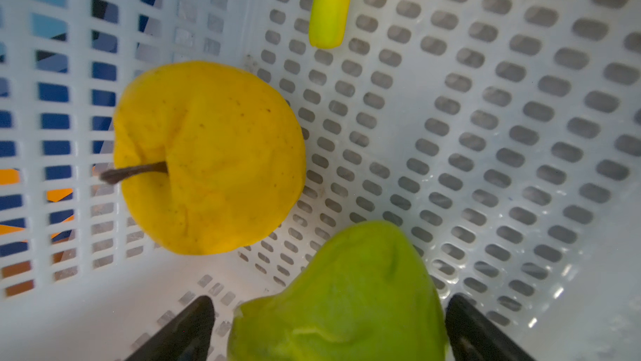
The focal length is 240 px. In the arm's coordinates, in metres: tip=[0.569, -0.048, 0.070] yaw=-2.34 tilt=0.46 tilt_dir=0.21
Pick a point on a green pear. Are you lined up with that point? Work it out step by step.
Green pear: at (339, 315)
Spot straight below the gripper: (326, 307)
Error right in the picture: about 0.009 m
Error up in the picture: about 0.007 m, after correcting for the viewing angle (in raw pixels, the point is below the landing spot)
Picture right, in the arm's axes = (cos(yaw), sin(yaw)) = (cos(-2.34), sin(-2.34)) = (-0.696, -0.718)
Picture up, in the arm's axes = (-sin(yaw), cos(yaw)) = (0.718, -0.696)
Move = error right * picture right + error up * picture up = 0.009 * (-0.696, -0.718) + 0.007 * (0.718, -0.696) = (-0.001, -0.011) m
Target = tip + move = (0.569, -0.048) + (-0.001, -0.011) = (0.568, -0.059) m
Length of the move = sqrt((-0.001)^2 + (-0.011)^2) = 0.011 m
Lined up (within 0.02 m)? 0.011 < 0.02, so yes
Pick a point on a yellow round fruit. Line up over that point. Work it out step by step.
Yellow round fruit: at (207, 158)
Spot straight below the gripper: (326, 307)
Error right in the picture: about -0.030 m
Error up in the picture: about 0.058 m
Picture right, in the arm's axes = (cos(yaw), sin(yaw)) = (cos(-2.34), sin(-2.34)) = (-0.696, -0.718)
Picture up, in the arm's axes = (-sin(yaw), cos(yaw)) = (0.718, -0.696)
Move = error right * picture right + error up * picture up = -0.030 * (-0.696, -0.718) + 0.058 * (0.718, -0.696) = (0.063, -0.019) m
Target = tip + move = (0.569, -0.048) + (0.063, -0.019) = (0.632, -0.067) m
Length of the move = sqrt(0.063^2 + (-0.019)^2) = 0.066 m
Lined up already (within 0.02 m)? 0.066 >= 0.02, so no
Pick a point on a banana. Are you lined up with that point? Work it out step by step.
Banana: at (328, 8)
Spot straight below the gripper: (326, 307)
Error right in the picture: about -0.010 m
Error up in the picture: about 0.112 m
Picture right, in the arm's axes = (cos(yaw), sin(yaw)) = (cos(-2.34), sin(-2.34)) = (-0.696, -0.718)
Picture up, in the arm's axes = (-sin(yaw), cos(yaw)) = (0.718, -0.696)
Move = error right * picture right + error up * picture up = -0.010 * (-0.696, -0.718) + 0.112 * (0.718, -0.696) = (0.087, -0.071) m
Target = tip + move = (0.569, -0.048) + (0.087, -0.071) = (0.656, -0.119) m
Length of the move = sqrt(0.087^2 + (-0.071)^2) = 0.112 m
Lined up (within 0.02 m)? 0.112 >= 0.02, so no
